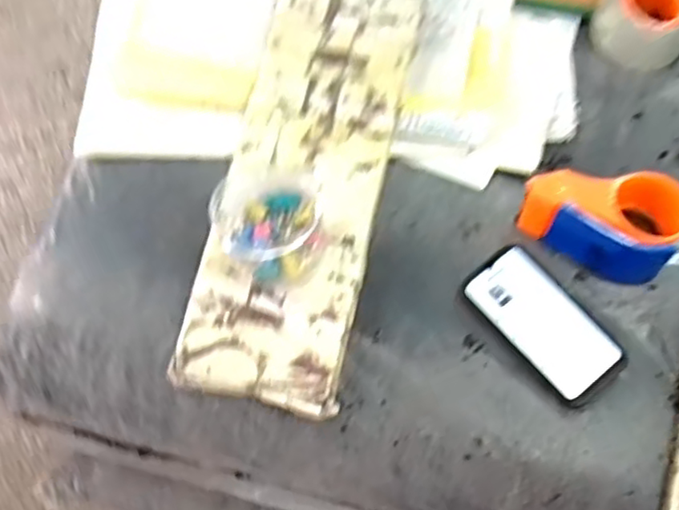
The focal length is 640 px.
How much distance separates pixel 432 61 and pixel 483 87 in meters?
0.063

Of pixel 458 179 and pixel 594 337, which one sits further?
pixel 458 179

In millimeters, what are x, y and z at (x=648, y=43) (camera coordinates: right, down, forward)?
(333, -219, 706)

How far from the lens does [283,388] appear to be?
580 mm

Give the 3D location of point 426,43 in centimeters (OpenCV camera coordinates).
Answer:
(10.1, -22.5, 75.1)

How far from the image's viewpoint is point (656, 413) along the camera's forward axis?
0.572m

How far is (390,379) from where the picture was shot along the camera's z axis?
1.954ft

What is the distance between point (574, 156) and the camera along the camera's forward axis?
70.6 cm

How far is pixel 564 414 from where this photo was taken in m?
0.576

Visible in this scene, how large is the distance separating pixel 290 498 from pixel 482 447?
8.57 inches

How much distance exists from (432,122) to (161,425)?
42.3 cm

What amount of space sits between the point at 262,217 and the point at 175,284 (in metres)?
0.121

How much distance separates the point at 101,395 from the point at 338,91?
39.1cm

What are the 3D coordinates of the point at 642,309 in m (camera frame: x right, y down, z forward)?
(0.303, 0.055, 0.615)

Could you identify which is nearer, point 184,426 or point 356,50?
point 184,426

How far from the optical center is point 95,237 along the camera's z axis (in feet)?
2.258

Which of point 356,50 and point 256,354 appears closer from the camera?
point 256,354

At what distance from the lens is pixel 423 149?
70.5 cm

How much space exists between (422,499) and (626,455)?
0.646ft

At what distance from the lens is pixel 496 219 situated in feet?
2.210

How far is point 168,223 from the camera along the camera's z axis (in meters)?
0.705
